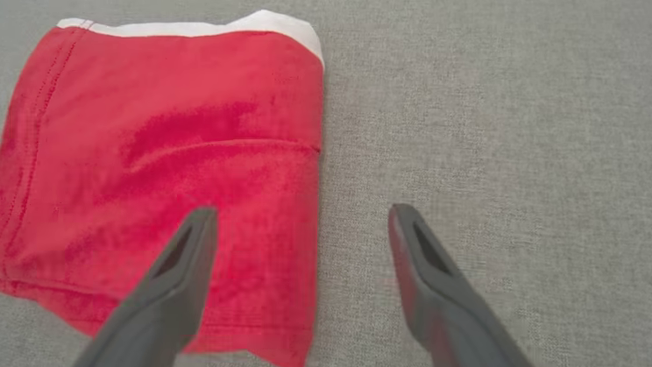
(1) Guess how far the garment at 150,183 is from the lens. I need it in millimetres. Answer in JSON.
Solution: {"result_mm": 202}
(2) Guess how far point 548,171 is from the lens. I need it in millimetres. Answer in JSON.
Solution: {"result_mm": 212}
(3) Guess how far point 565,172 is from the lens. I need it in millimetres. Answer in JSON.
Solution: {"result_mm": 210}
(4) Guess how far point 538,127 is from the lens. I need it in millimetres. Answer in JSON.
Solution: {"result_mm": 226}
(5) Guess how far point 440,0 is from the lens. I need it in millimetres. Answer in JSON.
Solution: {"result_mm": 293}
